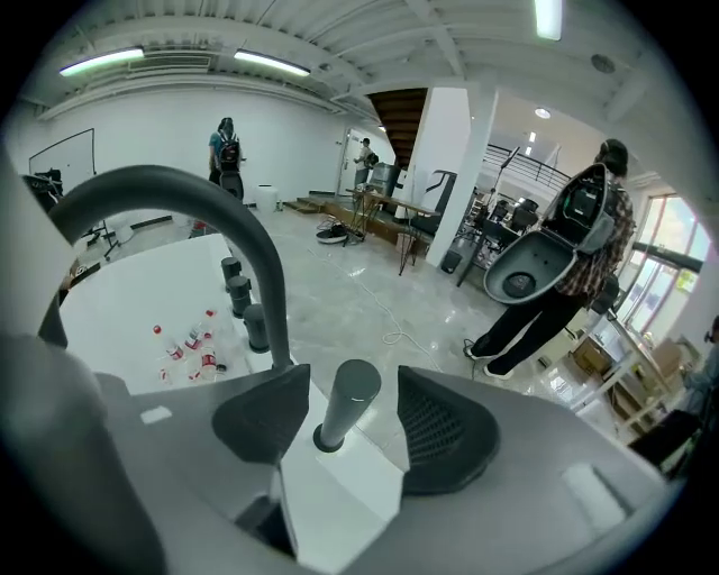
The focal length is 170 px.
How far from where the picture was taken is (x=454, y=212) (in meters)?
2.039

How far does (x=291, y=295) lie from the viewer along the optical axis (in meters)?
1.340

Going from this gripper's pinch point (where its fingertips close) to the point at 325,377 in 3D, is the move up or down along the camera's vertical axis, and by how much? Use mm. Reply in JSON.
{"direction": "down", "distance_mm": 460}

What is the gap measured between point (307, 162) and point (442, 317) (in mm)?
4749

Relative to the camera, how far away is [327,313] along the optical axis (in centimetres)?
124.7

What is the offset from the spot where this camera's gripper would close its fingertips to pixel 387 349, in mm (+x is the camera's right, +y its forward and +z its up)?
(221, 964, -383)

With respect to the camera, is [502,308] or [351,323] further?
[502,308]

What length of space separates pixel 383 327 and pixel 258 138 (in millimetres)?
4507

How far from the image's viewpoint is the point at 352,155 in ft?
14.897

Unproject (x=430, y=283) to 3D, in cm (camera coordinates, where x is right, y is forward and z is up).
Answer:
(91.0, 193.0, 0.3)

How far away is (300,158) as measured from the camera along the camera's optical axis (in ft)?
12.171

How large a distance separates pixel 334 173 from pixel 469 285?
472.7cm

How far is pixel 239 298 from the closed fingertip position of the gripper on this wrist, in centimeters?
31.4

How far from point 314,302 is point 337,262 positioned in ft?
2.462

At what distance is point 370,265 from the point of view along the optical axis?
2.010m

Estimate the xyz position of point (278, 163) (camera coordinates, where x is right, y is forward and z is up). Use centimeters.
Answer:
(-184.0, 341.1, 290.7)

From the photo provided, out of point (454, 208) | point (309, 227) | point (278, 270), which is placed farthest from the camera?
point (309, 227)

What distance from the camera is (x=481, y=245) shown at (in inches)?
69.76

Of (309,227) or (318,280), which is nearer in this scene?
(318,280)

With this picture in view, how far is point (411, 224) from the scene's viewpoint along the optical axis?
9.516 ft

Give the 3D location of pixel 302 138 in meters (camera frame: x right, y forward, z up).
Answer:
(-1.293, 3.414, 3.639)

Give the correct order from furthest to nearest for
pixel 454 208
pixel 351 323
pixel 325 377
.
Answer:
pixel 454 208 → pixel 351 323 → pixel 325 377

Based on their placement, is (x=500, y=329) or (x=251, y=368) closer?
(x=251, y=368)

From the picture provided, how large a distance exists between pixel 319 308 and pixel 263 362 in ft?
3.315

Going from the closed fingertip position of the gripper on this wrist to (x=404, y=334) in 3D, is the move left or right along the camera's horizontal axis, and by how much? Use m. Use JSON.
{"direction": "right", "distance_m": 0.380}

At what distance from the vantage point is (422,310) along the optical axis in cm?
147.4

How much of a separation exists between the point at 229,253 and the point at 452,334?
1.573m
